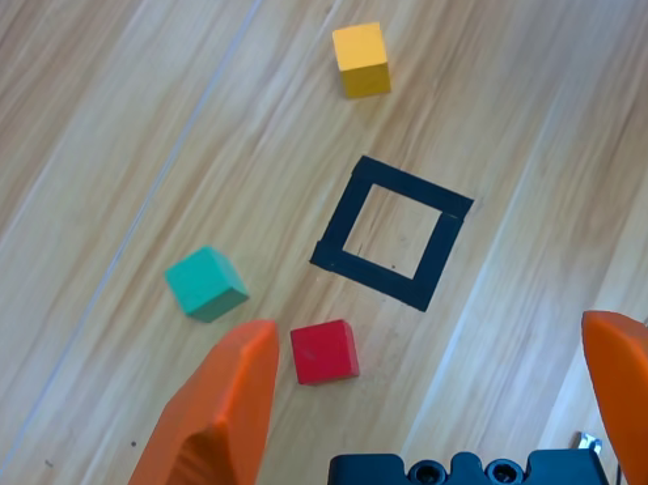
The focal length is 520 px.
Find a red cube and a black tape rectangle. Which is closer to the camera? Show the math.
Red cube: pixel (324, 349), depth: about 36.8 cm
Black tape rectangle: pixel (390, 229), depth: about 42.3 cm
Compare the depths: 36.8 < 42.3
Closer: red cube
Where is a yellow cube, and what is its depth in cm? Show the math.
Position in the image: (361, 59)
Endpoints: (337, 66), (386, 55)
Apparent size = sqrt((386 - 337)^2 + (66 - 55)^2) = 50 px
Actual size: about 3.9 cm
Distance = focal length * actual size / apparent size = 520 * 3.9 / 50 = 40.6 cm
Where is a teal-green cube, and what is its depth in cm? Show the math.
Position in the image: (207, 280)
Endpoints: (188, 255), (223, 314)
Apparent size = sqrt((223 - 188)^2 + (314 - 255)^2) = 69 px
Actual size: about 5.4 cm
Distance = focal length * actual size / apparent size = 520 * 5.4 / 69 = 40.7 cm
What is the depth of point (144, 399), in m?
0.410
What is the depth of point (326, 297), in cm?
41.6
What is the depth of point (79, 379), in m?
0.416
